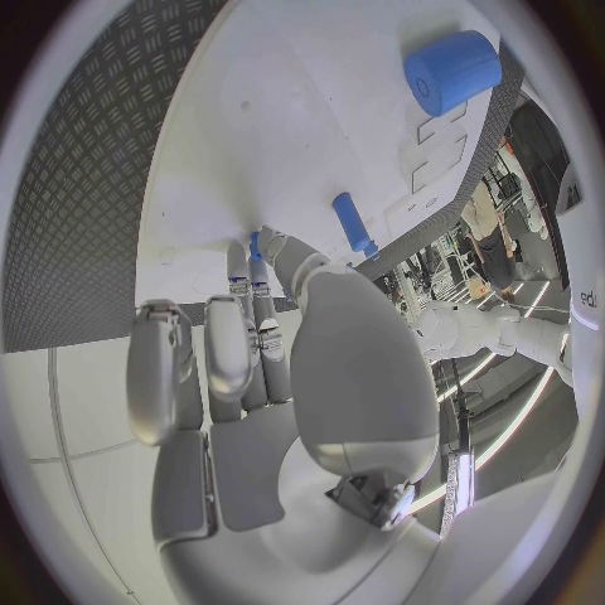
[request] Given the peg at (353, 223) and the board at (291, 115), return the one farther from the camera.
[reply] the peg
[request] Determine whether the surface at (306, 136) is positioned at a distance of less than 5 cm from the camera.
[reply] no
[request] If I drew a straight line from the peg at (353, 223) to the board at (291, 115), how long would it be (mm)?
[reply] approx. 78 mm
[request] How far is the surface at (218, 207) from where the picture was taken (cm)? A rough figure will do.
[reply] approx. 10 cm
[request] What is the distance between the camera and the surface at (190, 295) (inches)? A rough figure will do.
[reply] approx. 7 in
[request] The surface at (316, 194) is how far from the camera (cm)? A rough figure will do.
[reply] approx. 13 cm
